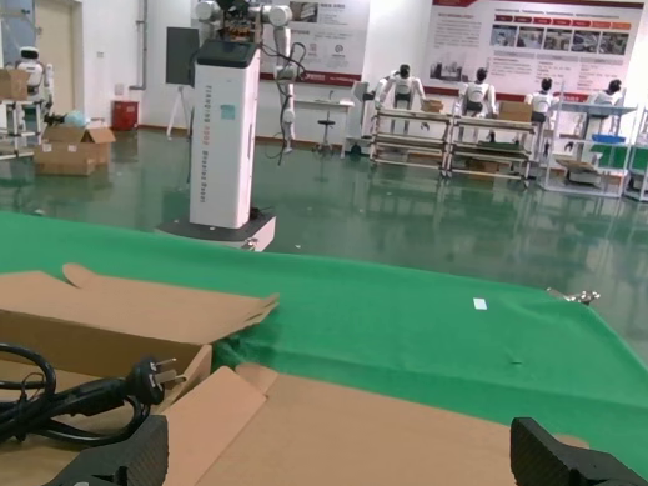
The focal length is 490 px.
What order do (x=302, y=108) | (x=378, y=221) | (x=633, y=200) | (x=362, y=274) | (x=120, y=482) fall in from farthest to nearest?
(x=302, y=108)
(x=633, y=200)
(x=378, y=221)
(x=362, y=274)
(x=120, y=482)

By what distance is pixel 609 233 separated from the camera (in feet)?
13.940

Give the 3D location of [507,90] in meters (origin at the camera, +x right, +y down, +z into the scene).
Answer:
(2.337, -1.945, 6.252)

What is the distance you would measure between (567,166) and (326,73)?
318.8cm

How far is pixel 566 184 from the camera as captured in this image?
5803 millimetres

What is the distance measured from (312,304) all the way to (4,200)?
3949mm

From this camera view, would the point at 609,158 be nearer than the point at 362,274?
No

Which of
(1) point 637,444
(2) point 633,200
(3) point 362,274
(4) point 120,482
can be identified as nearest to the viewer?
(4) point 120,482

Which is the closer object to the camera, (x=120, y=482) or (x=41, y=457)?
(x=120, y=482)

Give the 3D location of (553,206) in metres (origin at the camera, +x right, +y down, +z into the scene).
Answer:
(2.293, -0.365, 4.963)

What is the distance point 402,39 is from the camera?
6261mm

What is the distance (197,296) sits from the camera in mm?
642

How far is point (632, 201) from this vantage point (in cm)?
544.7

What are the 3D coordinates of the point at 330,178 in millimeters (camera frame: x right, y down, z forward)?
(63, -704, 5288)

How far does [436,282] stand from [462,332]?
0.157m

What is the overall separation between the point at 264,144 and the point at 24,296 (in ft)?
19.502

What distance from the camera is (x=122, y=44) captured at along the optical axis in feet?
21.227

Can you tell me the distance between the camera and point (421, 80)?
6.347 meters

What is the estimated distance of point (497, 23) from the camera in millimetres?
6018

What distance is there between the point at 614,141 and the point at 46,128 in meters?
6.053

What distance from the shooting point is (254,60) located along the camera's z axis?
2.402 m

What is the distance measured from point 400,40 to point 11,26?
178.86 inches
